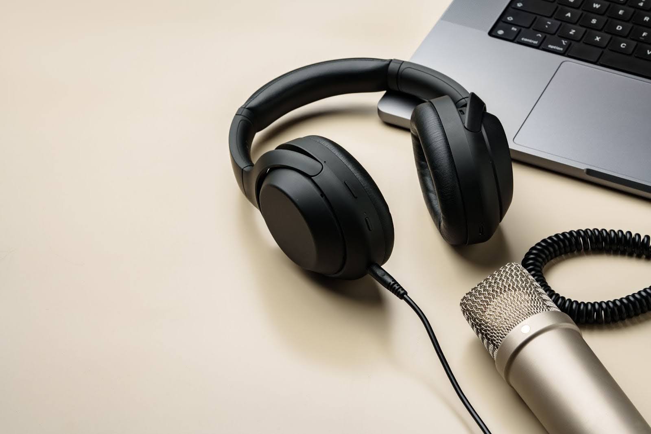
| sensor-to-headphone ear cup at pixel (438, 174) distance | 62 cm |
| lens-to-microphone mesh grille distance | 59 cm |
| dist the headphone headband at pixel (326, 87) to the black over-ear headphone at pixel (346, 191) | 17 cm |
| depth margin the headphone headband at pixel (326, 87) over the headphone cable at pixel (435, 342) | 14 cm |
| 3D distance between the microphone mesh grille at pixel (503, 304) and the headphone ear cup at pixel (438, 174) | 9 cm |
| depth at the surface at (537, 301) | 58 cm |
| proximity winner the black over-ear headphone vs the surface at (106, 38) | the black over-ear headphone |
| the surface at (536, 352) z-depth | 57 cm |
